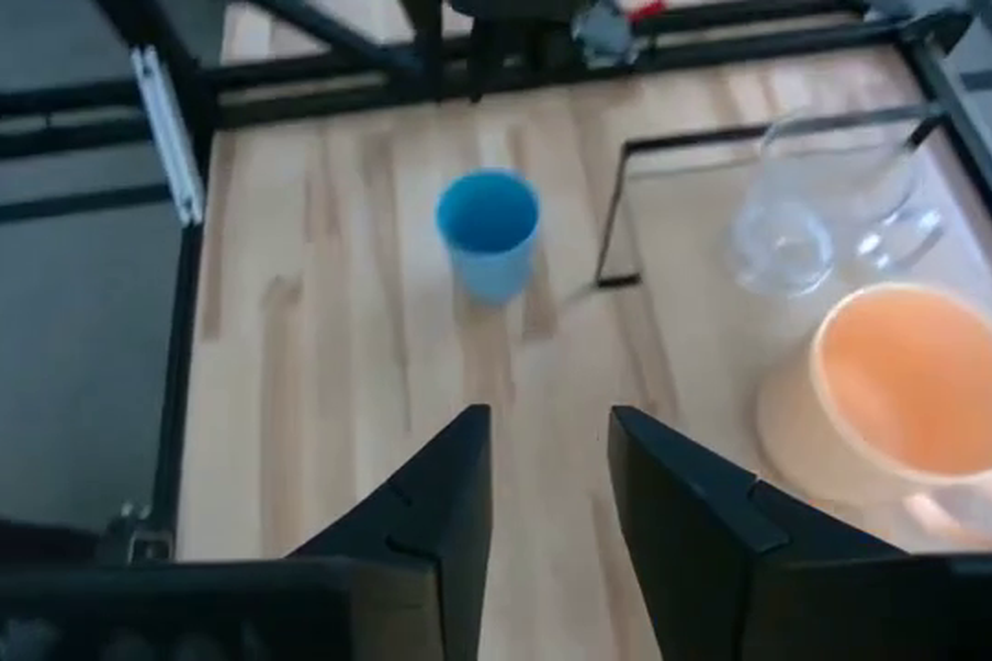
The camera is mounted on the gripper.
> From the wrist camera view, how far is the small blue cup seen at <487, 232> from the fingertips? Roughly is fine. Write numbers in words.
sixteen inches
> How much lateral travel brings the tool tip in line with the orange mug seen at <917, 397>? Roughly is fine. Write numbers in words.
seven inches to the right
> Along the gripper's forward direction, how far do the fingertips have left to the orange mug seen at <917, 397>? Roughly is fine. Write numbers in words.
six inches
